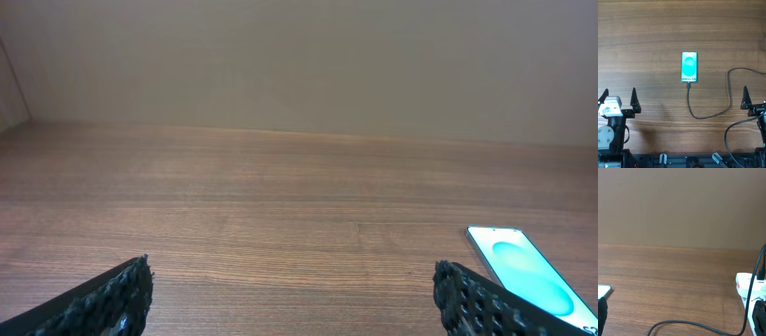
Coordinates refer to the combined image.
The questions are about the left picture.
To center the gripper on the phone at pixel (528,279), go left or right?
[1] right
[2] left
[1] right
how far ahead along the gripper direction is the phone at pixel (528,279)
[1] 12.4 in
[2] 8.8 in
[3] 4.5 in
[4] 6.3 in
[4] 6.3 in
